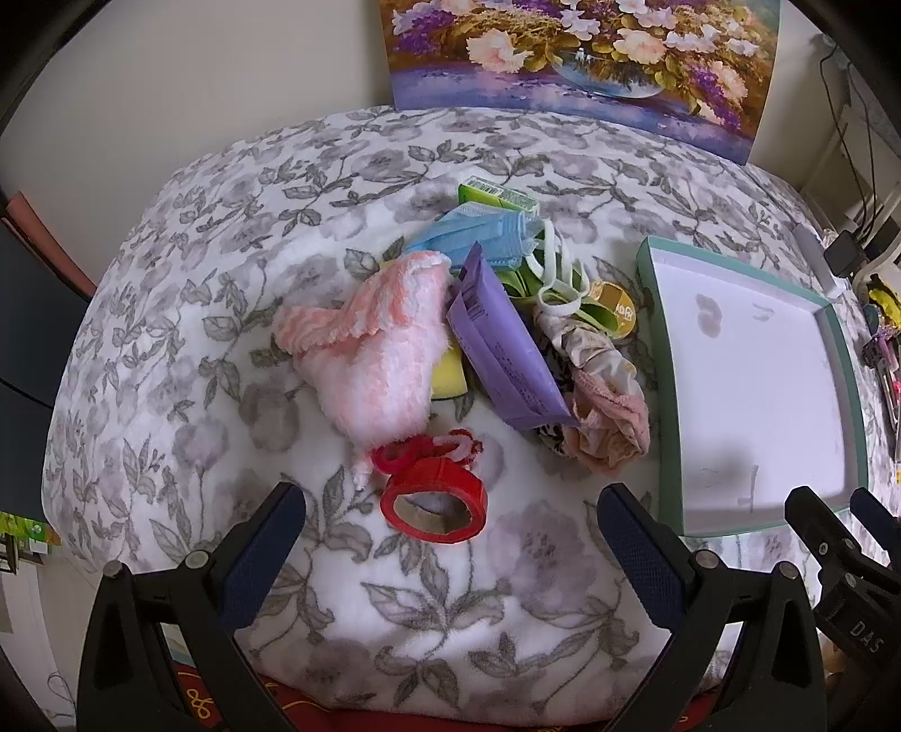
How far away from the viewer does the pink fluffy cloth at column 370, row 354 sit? 6.7 in
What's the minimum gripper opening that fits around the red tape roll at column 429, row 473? 2.2 in
